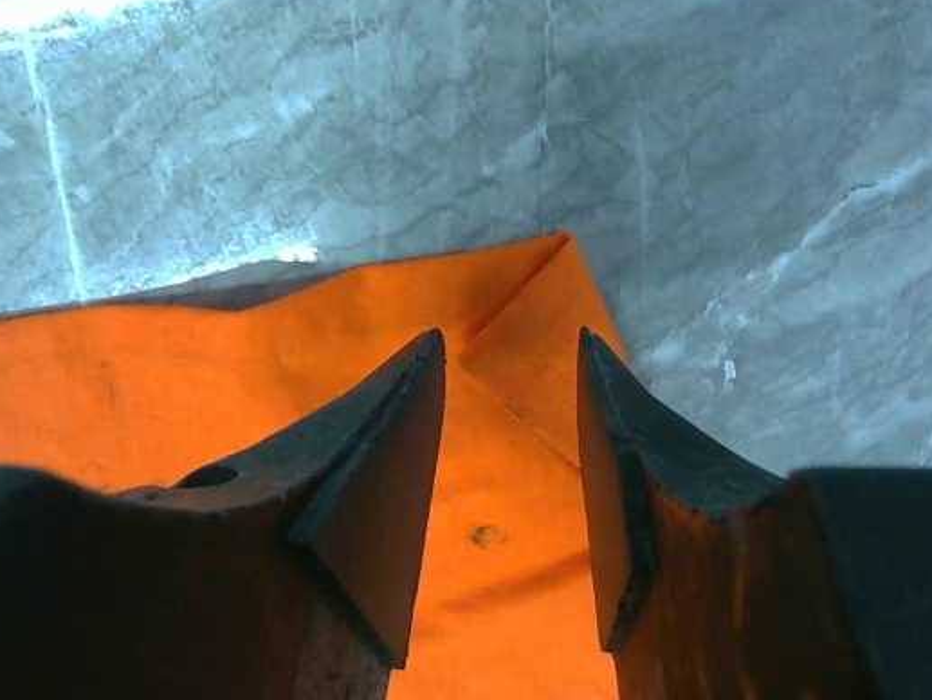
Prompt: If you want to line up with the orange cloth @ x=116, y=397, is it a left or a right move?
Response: Left, that's it.

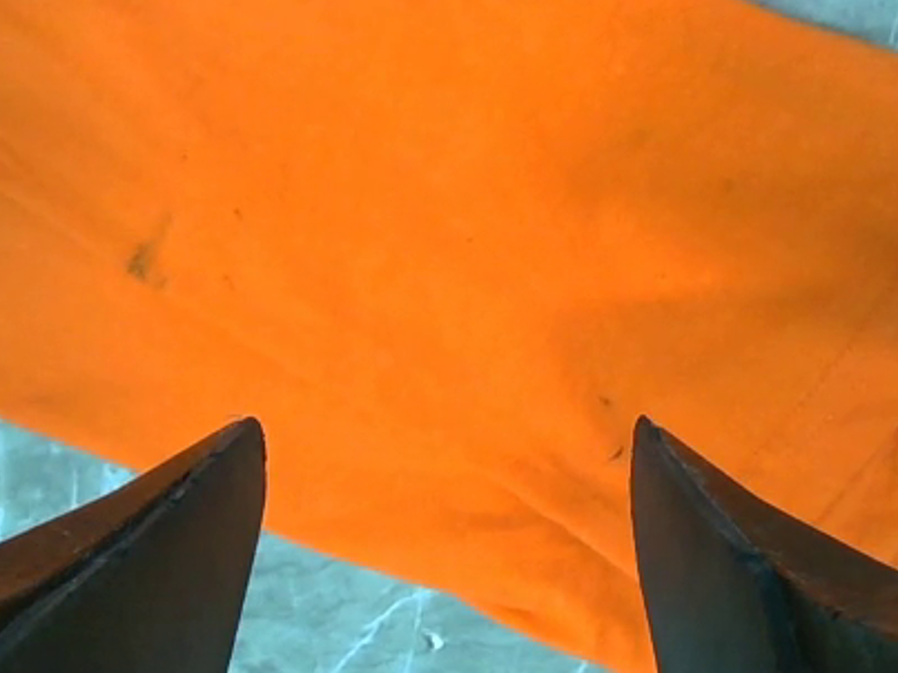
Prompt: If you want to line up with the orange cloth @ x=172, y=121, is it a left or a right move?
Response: Left, that's it.

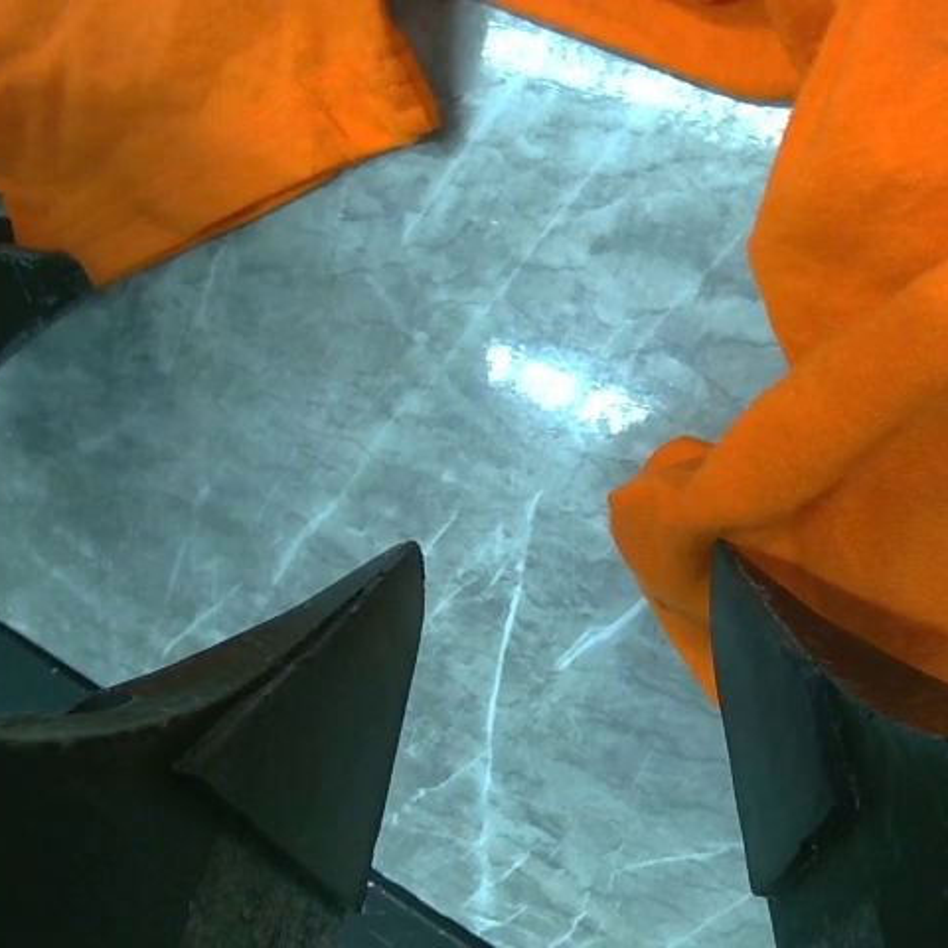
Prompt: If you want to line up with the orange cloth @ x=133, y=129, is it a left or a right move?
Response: Left, that's it.

